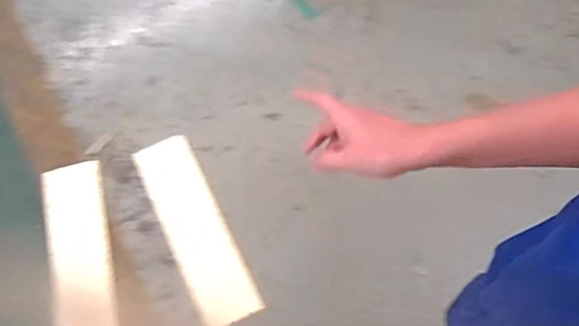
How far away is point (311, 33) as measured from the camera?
1815mm

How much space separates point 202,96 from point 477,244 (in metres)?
0.960

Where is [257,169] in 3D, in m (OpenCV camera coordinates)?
(-0.101, 0.022, 1.624)

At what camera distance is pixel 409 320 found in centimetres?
137.0

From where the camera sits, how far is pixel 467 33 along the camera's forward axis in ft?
5.941

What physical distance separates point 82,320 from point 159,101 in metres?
0.746

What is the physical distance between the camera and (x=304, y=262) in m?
1.485

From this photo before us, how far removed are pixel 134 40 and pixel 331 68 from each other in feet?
2.288

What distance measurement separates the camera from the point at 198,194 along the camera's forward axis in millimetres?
1560

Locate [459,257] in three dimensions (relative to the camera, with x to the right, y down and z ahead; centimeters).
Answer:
(47.6, 26.6, 145.1)

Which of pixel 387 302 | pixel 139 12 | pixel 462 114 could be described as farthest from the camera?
pixel 139 12

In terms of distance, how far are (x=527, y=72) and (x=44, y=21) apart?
174.5 cm

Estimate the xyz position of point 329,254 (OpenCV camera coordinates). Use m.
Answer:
(0.118, 0.266, 1.499)

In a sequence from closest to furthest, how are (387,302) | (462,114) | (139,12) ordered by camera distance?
(387,302)
(462,114)
(139,12)

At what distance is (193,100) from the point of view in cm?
168.8

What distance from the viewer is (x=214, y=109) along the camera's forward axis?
1.683 m

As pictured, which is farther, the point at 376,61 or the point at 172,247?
the point at 376,61

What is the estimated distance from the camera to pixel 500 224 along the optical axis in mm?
1429

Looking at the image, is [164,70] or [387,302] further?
[164,70]

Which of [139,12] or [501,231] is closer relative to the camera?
[501,231]

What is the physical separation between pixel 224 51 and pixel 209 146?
364 millimetres

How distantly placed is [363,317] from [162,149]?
2.590 ft

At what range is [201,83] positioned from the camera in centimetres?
171.5
